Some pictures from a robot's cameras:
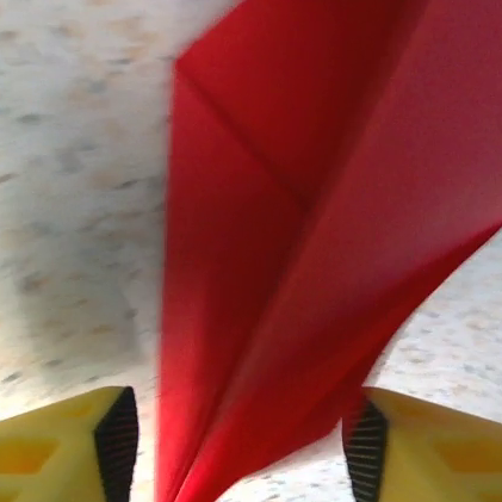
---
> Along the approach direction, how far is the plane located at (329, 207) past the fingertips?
2.5 cm
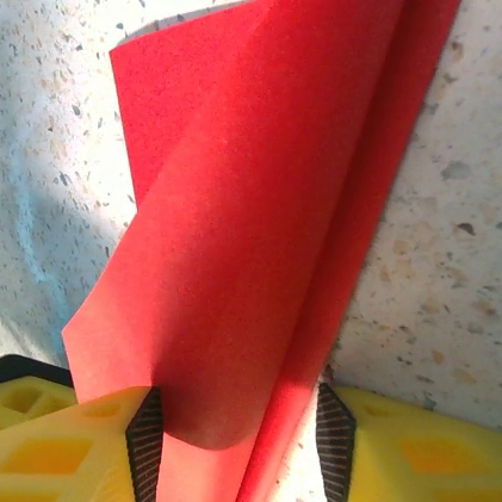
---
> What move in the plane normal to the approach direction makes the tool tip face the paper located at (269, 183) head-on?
right by 0.4 cm and up by 4.7 cm
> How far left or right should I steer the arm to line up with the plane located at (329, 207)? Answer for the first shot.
right by 1.9 cm
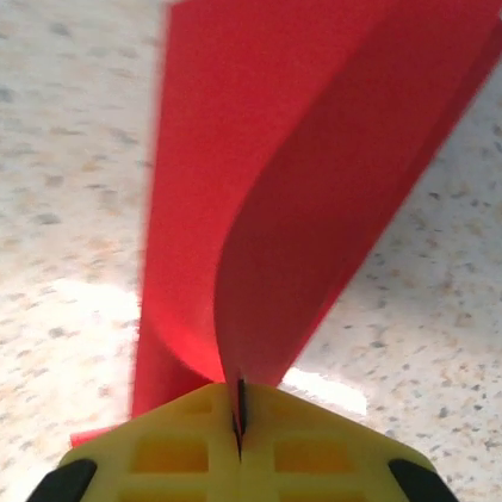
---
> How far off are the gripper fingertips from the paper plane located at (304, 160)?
6.3 cm
